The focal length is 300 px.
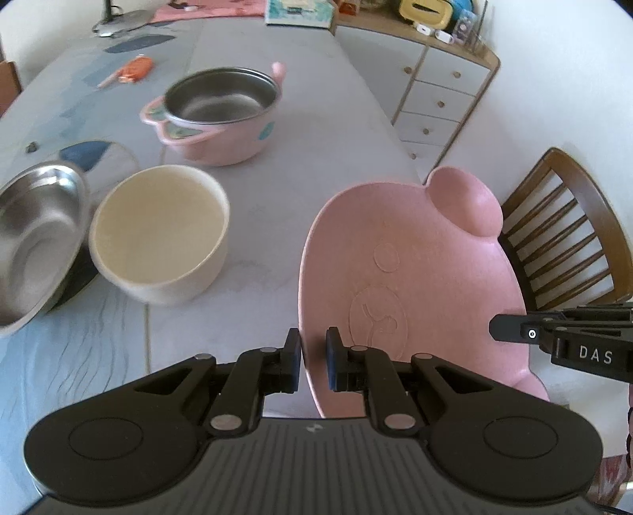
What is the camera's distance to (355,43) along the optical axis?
0.640 metres

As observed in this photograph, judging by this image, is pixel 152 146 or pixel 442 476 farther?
pixel 152 146

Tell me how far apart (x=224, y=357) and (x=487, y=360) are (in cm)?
19.4

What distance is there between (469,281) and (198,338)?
21.0 cm

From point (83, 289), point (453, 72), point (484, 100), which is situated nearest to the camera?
point (83, 289)

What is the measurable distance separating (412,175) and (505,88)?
818 mm

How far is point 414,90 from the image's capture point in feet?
2.663

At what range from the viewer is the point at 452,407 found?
0.061 m

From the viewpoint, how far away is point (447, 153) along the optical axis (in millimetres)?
1115

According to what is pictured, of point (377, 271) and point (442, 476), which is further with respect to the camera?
point (377, 271)

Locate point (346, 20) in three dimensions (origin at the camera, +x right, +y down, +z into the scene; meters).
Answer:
(0.090, -0.667, 0.603)

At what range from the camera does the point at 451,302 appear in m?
0.192

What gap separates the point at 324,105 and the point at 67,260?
0.376 meters

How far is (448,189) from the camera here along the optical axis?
20.5cm

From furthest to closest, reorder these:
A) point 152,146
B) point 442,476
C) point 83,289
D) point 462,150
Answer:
point 462,150, point 152,146, point 83,289, point 442,476

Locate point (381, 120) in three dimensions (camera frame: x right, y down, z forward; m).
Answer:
(0.101, -0.213, 0.395)

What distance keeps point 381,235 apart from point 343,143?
207 mm

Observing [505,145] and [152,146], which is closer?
[152,146]

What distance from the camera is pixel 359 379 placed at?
9.4 cm

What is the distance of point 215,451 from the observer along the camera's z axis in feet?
0.163

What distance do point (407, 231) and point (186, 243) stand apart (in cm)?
18.0

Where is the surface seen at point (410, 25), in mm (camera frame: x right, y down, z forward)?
(323, -790, 707)

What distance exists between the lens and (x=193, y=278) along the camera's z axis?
0.623ft
